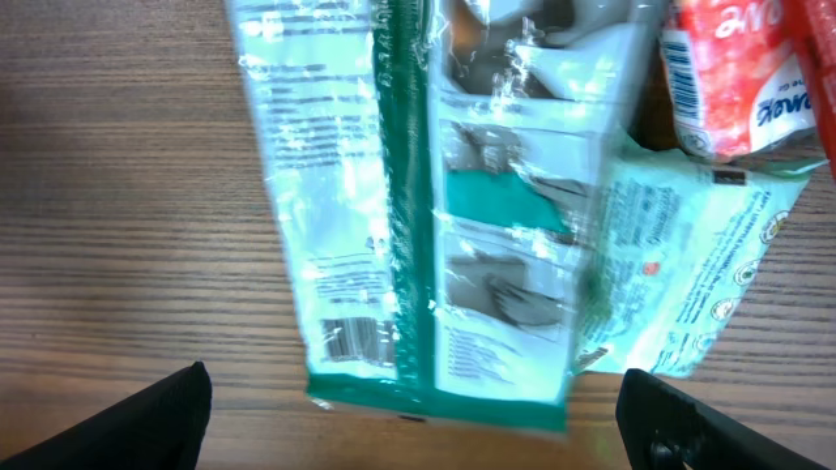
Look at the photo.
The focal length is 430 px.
**how far do I still have to push forward to be even with the packet at 736,80
Use meters. Answer in a sentence.**
I'd say 0.063m.

**how far do I still have to push forward to be even with the barcode at 674,50
Use meters. Answer in a sentence.**
I'd say 0.067m.

**how much sideways and how much vertical for the gripper to target the packet at 736,80
Use meters. Tell me briefly.**
Roughly 0.097m to the right and 0.061m up.

**Test item: indicate whether the barcode at 674,50 is located left or right of the gripper. Tell me briefly.**
Right, as far as I can tell.

